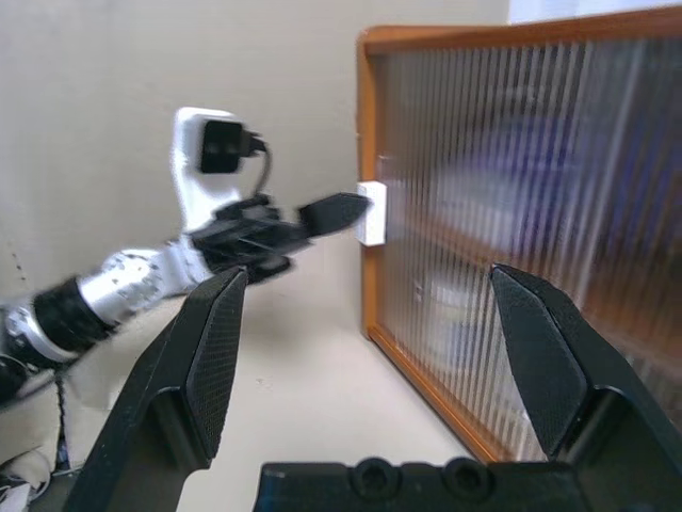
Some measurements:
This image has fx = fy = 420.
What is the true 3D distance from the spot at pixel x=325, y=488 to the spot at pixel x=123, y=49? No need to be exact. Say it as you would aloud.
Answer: Seventy-six centimetres
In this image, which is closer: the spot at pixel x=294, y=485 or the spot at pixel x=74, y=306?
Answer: The spot at pixel x=294, y=485
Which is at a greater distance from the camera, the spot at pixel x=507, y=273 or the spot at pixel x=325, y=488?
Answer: The spot at pixel x=507, y=273
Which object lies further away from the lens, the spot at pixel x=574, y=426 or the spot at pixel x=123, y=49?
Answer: The spot at pixel x=123, y=49
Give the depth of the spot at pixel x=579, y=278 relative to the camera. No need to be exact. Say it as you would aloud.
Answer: Twenty-three centimetres
